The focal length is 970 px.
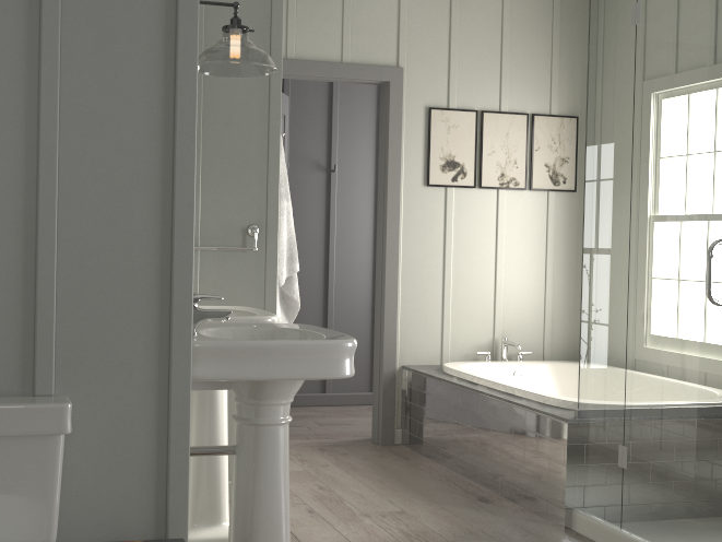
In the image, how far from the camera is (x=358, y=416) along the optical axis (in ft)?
21.6

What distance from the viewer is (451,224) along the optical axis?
5.80m

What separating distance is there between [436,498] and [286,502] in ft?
5.73

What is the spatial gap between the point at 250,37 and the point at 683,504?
2.57 m

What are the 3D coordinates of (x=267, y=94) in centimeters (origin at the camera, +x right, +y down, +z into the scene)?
(-42, -79, 431)

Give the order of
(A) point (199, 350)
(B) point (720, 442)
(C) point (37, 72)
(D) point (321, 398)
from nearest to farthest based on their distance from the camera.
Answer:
(C) point (37, 72), (A) point (199, 350), (B) point (720, 442), (D) point (321, 398)

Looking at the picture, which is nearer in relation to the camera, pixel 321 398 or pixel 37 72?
pixel 37 72

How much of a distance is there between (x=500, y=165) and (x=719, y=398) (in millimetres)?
2709

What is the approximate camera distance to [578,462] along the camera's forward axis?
4.18 metres

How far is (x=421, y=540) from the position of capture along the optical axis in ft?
12.8

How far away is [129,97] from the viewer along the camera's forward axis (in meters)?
2.37

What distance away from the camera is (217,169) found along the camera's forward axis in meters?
4.25

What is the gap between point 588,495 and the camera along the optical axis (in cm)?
411

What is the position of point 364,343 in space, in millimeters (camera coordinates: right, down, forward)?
(17, 526, 7046)

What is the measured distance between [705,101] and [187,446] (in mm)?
2202

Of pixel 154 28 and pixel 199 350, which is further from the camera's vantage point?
pixel 199 350

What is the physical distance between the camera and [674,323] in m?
3.64

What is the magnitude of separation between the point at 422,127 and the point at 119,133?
3.52 metres

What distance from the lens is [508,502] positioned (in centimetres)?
456

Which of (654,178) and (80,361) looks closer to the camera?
(80,361)

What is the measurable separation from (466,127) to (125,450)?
3844 mm

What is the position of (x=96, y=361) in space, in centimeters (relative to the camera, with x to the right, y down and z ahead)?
(-66, 23, 236)

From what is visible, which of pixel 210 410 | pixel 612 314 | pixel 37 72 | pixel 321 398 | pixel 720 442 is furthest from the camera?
pixel 321 398
